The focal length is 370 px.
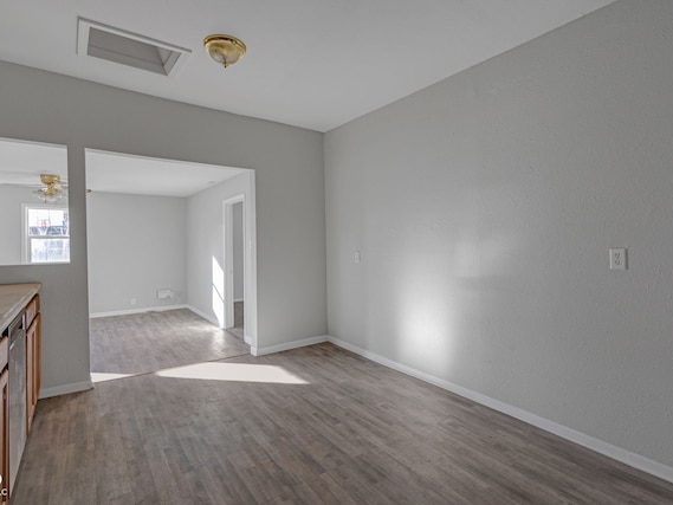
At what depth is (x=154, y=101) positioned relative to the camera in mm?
3481

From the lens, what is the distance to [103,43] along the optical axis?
2750mm

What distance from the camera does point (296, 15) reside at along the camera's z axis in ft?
7.52

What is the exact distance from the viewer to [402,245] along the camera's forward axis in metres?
3.63

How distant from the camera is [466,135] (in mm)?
3030

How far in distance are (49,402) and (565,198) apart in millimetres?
4113

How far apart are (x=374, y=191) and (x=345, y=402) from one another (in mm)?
2110

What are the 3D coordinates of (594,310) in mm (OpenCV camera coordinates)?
(1584, 357, 2326)

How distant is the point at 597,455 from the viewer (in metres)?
2.26

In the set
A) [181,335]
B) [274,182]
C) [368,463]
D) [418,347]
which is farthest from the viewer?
[181,335]

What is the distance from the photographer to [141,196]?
7.37 meters

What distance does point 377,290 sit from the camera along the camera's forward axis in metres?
3.97

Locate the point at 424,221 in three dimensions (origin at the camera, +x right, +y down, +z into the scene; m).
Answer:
(0.79, -0.28, 3.41)

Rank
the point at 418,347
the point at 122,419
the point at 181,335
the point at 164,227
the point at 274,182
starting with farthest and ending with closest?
the point at 164,227, the point at 181,335, the point at 274,182, the point at 418,347, the point at 122,419

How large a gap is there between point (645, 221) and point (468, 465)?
66.7 inches

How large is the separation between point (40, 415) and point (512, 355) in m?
3.50

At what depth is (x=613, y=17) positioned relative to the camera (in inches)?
86.8

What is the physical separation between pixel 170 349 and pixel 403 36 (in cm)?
421

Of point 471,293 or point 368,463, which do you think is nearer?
point 368,463

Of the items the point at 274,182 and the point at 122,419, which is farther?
the point at 274,182

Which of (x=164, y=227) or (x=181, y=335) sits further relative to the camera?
(x=164, y=227)

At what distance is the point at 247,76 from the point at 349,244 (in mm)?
2054

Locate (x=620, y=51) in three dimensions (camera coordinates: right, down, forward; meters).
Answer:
(1.64, -1.16, 2.18)
